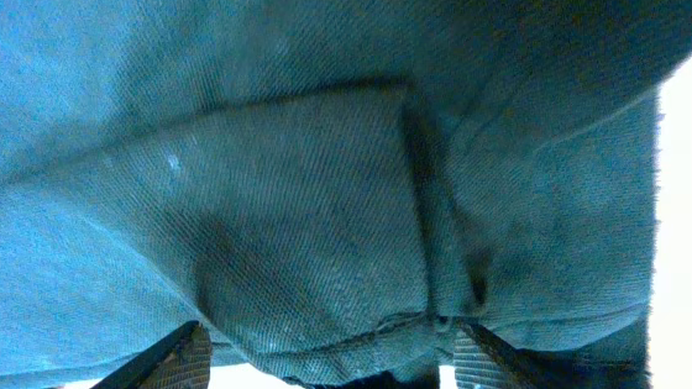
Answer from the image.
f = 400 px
[INFO] sideways alignment to the cloth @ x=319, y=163: Left 0.2 centimetres.
[INFO] the cloth height off gripper centerline, wrist view: Up 4.3 centimetres.
[INFO] TCP advance needed to reach the cloth: 0.6 centimetres.
